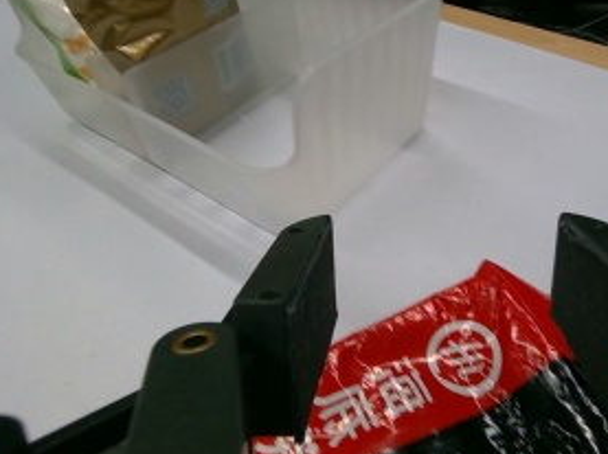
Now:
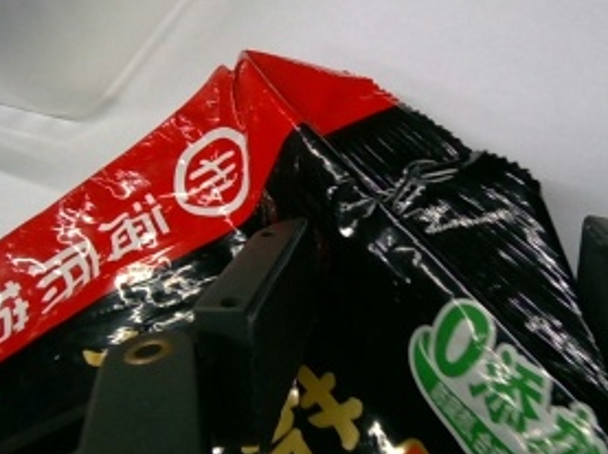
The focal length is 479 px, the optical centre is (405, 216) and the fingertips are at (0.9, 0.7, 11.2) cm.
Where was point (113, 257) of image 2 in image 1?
[388, 412]
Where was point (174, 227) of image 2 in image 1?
[434, 397]
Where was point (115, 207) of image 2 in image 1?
[377, 359]
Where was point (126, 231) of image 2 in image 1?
[395, 389]
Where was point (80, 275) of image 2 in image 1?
[355, 418]
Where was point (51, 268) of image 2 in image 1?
[330, 404]
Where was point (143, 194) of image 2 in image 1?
[401, 354]
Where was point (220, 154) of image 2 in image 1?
[468, 342]
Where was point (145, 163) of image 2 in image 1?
[406, 330]
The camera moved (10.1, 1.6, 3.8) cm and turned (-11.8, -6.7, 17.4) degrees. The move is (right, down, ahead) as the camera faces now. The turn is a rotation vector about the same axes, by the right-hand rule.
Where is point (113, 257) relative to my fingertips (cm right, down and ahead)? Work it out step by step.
In image 1: (388, 412)
Lens distortion: small
Without the rotation = (388, 412) rotated by (11.8, 6.7, -17.4) degrees = (485, 295)
Disparity in x = 485 - 113 = 372 px
Pixels from centre = 485 - 405 = 80 px
Depth = (focal length * move right - pixels from centre * move ahead) / disparity = (479 * 10.1 - 80 * 3.8) / 372 = (4837.9 - 304) / 372 = 4533.9 / 372 = 12.2 cm
Right of the camera = (x - centre x) * depth / focal length = (113 - 405) * 12.2 / 479 = -7.4 cm
Down from the camera = (y - centre y) * depth / focal length = (257 - 216) * 12.2 / 479 = 1.0 cm
Offset = (right, down, depth) - fingertips = (-7.4, 1.0, 12.2) - (0.9, 0.7, 11.2) = (-8.3, 0.3, 1.0) cm
Is that point where the fingertips would close? no
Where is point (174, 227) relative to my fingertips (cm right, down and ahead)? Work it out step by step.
In image 1: (434, 397)
Lens distortion: small
Without the rotation = (434, 397) rotated by (11.8, 6.7, -17.4) degrees = (524, 270)
Disparity in x = 524 - 174 = 350 px
Pixels from centre = 524 - 405 = 119 px
Depth = (focal length * move right - pixels from centre * move ahead) / disparity = (479 * 10.1 - 119 * 3.8) / 350 = (4837.9 - 452.2) / 350 = 4385.7 / 350 = 12.5 cm
Right of the camera = (x - centre x) * depth / focal length = (174 - 405) * 12.5 / 479 = -6.0 cm
Down from the camera = (y - centre y) * depth / focal length = (227 - 216) * 12.5 / 479 = 0.3 cm
Offset = (right, down, depth) - fingertips = (-6.0, 0.3, 12.5) - (0.9, 0.7, 11.2) = (-6.9, -0.4, 1.3) cm
Is that point where the fingertips would close? no
